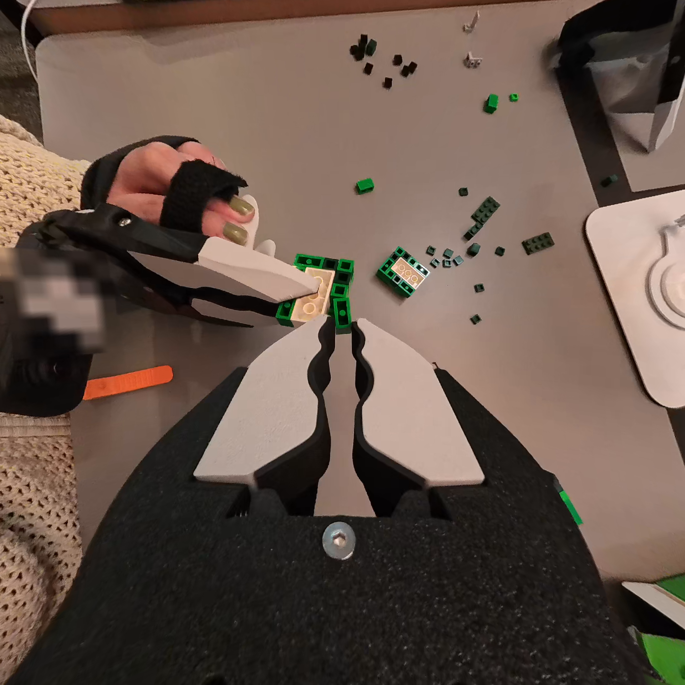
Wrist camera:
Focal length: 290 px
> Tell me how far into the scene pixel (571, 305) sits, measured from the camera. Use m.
0.307 m
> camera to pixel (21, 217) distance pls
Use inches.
8.4 in
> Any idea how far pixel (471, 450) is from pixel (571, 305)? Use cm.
32.6 cm
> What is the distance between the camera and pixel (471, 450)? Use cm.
6.9 cm
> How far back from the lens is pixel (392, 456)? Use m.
0.067 m
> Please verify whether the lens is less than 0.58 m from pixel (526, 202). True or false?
true
